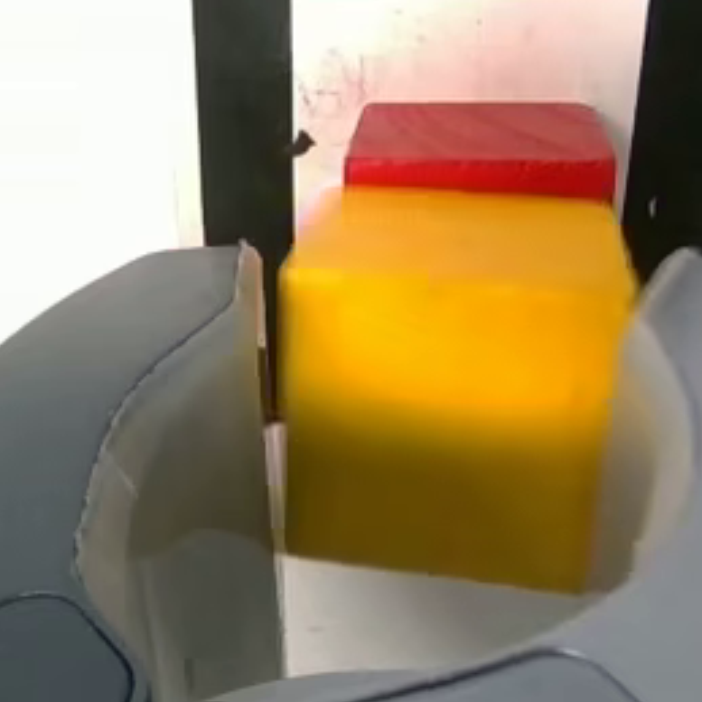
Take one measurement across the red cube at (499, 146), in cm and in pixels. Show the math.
Physical span ≈ 4.1 cm
Edge pixels: (353, 136), (615, 155)
Span in pixels = √((615 - 353)² + (155 - 136)²) = 263 px
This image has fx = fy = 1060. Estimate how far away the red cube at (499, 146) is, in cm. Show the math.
Distance = focal length × physical span / span in pixels = 1060 × 4.1 / 263 = 16.5 cm
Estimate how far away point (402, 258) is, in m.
0.122
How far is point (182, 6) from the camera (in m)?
0.193
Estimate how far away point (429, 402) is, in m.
0.118
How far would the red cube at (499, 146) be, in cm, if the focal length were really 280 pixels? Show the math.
Distance = focal length × physical span / span in pixels = 280 × 4.1 / 263 = 4.4 cm
